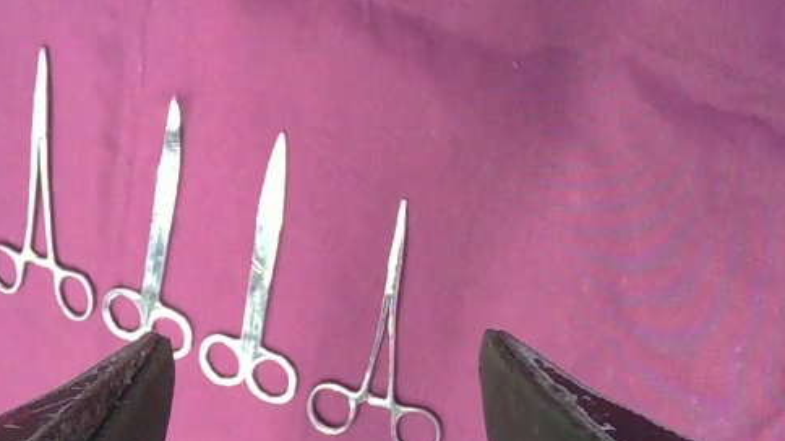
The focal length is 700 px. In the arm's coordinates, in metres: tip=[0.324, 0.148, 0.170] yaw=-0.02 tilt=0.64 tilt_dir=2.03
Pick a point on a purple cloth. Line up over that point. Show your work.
Purple cloth: at (665, 60)
Spot straight below the gripper: (450, 192)
Error right in the image: about 0.073 m
Error up in the image: about 0.054 m
Image right, in the arm's axes = (cos(yaw), sin(yaw)) = (cos(-0.02), sin(-0.02)) = (1.000, -0.020)
Image up, in the arm's axes = (-sin(yaw), cos(yaw)) = (0.020, 1.000)
Move = error right * image right + error up * image up = 0.073 * (1.000, -0.020) + 0.054 * (0.020, 1.000) = (0.074, 0.053) m
New position = tip + move = (0.324, 0.148) + (0.074, 0.053) = (0.398, 0.201) m
Length of the move = sqrt(0.074^2 + 0.053^2) = 0.091 m
Lined up to begin with (within 0.02 m)? 0.091 >= 0.02, so no
